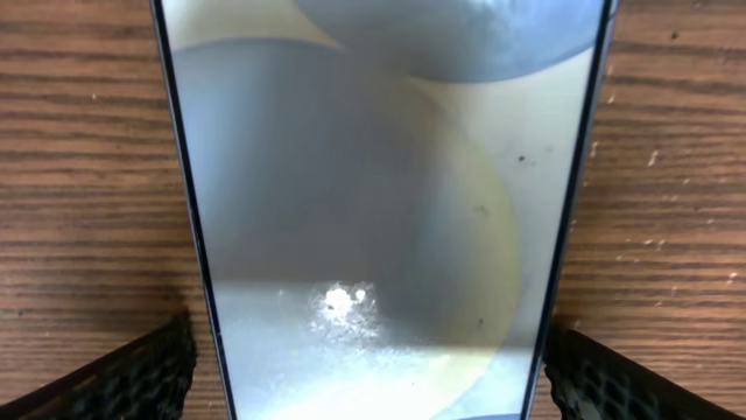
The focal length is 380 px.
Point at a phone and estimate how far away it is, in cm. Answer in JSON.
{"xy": [385, 117], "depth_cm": 7.5}
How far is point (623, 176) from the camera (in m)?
0.080
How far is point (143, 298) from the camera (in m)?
0.092
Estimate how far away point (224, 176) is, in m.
0.079
